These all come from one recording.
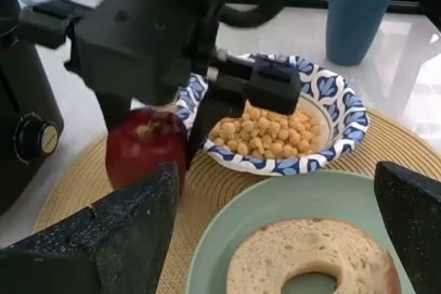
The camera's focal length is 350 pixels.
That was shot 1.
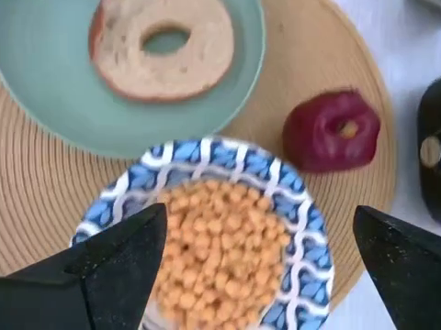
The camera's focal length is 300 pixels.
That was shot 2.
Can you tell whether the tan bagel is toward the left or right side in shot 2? left
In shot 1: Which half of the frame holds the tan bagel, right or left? right
